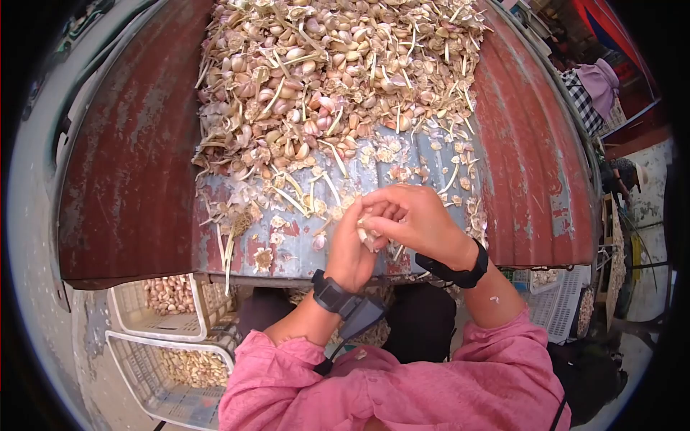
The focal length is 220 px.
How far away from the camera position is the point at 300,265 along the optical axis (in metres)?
0.338

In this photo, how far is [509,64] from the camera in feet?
0.930

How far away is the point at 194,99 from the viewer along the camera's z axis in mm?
278

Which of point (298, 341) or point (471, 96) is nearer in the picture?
point (298, 341)

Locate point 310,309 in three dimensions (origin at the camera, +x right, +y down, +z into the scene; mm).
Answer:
(-44, 120, 262)

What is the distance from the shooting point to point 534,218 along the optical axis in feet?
0.928

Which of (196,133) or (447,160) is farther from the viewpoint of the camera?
(447,160)

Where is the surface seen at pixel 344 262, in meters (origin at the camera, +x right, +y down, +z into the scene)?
(-0.001, 0.057, 0.264)

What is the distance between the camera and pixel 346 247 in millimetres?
264

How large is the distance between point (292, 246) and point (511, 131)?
475 millimetres

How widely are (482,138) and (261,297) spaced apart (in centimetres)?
56.4

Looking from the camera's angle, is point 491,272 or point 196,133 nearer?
point 491,272

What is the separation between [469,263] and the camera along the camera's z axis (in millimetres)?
216

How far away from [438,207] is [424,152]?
258mm

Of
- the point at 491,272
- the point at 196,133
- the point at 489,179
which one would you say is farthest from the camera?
the point at 489,179

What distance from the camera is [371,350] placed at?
0.415 m

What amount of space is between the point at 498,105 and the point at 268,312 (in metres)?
0.604

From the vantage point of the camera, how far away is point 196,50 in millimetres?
231

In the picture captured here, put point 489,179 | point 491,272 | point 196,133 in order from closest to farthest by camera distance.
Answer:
point 491,272, point 196,133, point 489,179

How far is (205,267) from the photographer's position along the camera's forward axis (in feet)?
1.026

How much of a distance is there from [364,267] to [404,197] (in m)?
0.106

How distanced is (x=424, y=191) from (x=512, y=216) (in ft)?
0.880

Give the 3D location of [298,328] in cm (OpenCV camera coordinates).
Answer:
(-6.0, 14.5, 25.3)
